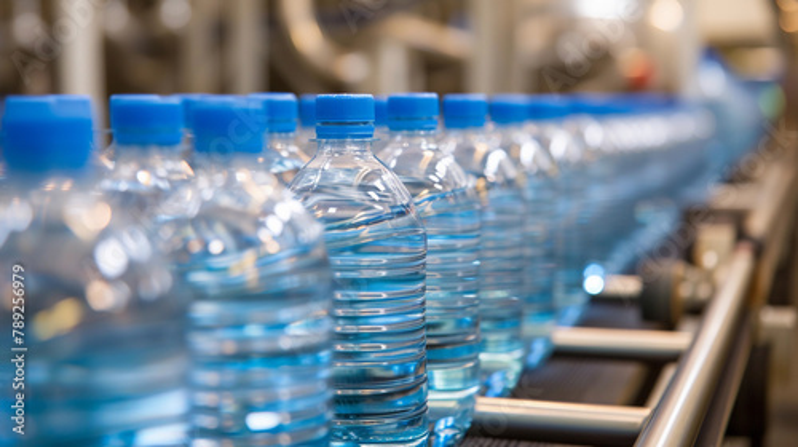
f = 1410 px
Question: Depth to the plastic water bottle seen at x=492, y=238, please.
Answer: About 97.1 cm

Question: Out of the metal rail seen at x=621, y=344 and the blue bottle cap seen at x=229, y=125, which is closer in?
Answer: The blue bottle cap

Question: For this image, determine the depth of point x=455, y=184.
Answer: About 83.8 cm

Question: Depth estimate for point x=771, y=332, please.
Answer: About 124.0 cm

